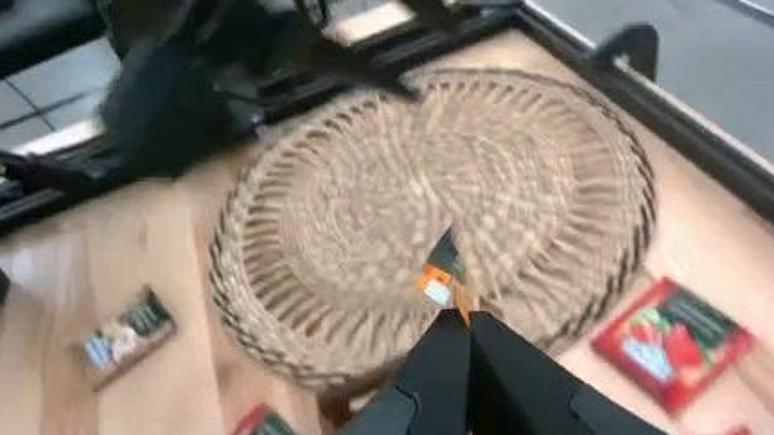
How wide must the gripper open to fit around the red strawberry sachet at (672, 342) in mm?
63 mm
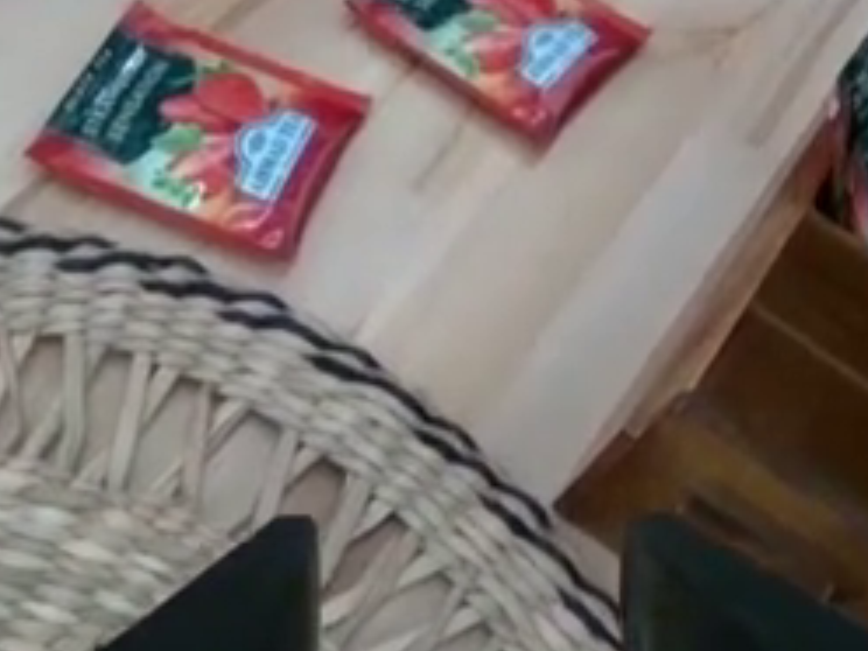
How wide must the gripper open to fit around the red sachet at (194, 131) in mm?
73 mm
